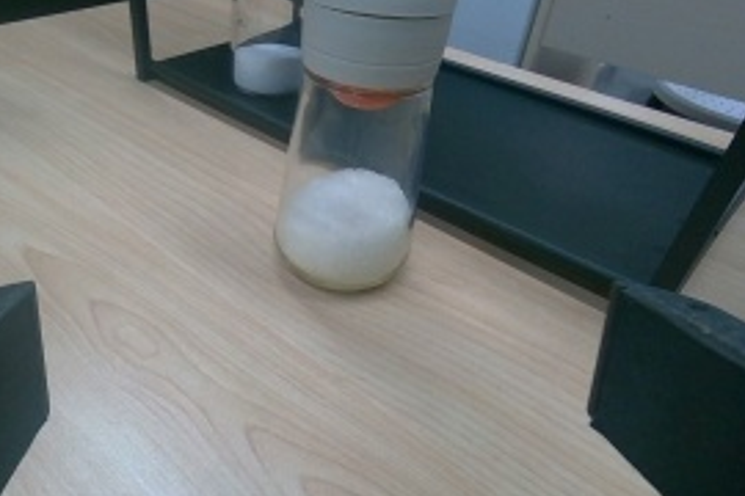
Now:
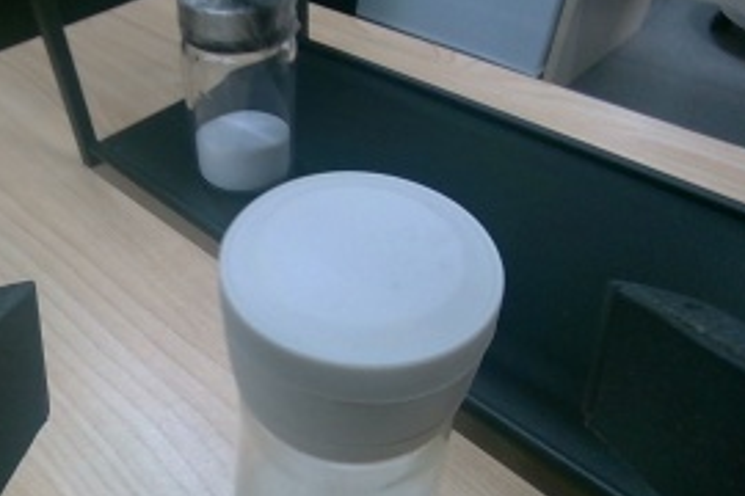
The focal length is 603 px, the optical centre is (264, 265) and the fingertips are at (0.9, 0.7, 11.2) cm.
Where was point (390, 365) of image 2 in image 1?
out of view
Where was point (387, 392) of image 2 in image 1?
[404, 8]
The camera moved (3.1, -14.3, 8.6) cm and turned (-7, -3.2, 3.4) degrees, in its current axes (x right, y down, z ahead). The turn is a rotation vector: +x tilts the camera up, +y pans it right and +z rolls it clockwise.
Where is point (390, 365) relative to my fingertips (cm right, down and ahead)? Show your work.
Same point in image 1: out of view, so can't triangulate
Estimated depth ≈ 10.8 cm
Right of the camera = (x - centre x) * depth / focal length = (390 - 264) * 10.8 / 603 = 2.3 cm
Down from the camera = (y - centre y) * depth / focal length = (365 - 265) * 10.8 / 603 = 1.8 cm
Offset = (right, down, depth) - fingertips = (2.3, 1.8, 10.8) - (0.9, 0.7, 11.2) = (1.4, 1.1, -0.4) cm
Between the fingers? yes
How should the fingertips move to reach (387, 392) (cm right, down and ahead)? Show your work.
Same point in image 1: (404, 8)
Lens distortion: small
Without the rotation = (404, 8) rotated by (7, 3.2, -3.4) degrees = (431, -99)
Shift in y = -99 - 392 = -491 px
Pixels from centre = -99 - 265 = -364 px
Depth = (focal length * move down - pixels from centre * move ahead) / shift = (603 * (-14.3) - (-364) * 8.6) / (-491) = (-8622.9 - (-3130.4)) / (-491) = -5492.5 / (-491) = 11.2 cm
Right of the camera = (x - centre x) * depth / focal length = (387 - 264) * 11.2 / 603 = 2.3 cm
Down from the camera = (y - centre y) * depth / focal length = (392 - 265) * 11.2 / 603 = 2.4 cm
Offset = (right, down, depth) - fingertips = (2.3, 2.4, 11.2) - (0.9, 0.7, 11.2) = (1.4, 1.7, 0.0) cm
Between the fingers? maybe
